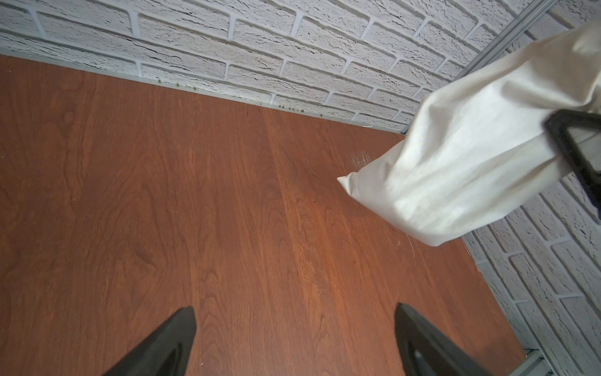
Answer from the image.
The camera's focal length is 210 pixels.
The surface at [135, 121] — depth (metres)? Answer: The surface at [135, 121] has a depth from the camera of 0.408 m.
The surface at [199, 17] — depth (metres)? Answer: The surface at [199, 17] has a depth from the camera of 0.421 m.
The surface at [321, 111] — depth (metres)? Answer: The surface at [321, 111] has a depth from the camera of 0.699 m.
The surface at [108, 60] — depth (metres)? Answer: The surface at [108, 60] has a depth from the camera of 0.444 m.
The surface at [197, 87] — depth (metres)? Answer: The surface at [197, 87] has a depth from the camera of 0.534 m.
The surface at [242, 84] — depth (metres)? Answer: The surface at [242, 84] has a depth from the camera of 0.559 m.
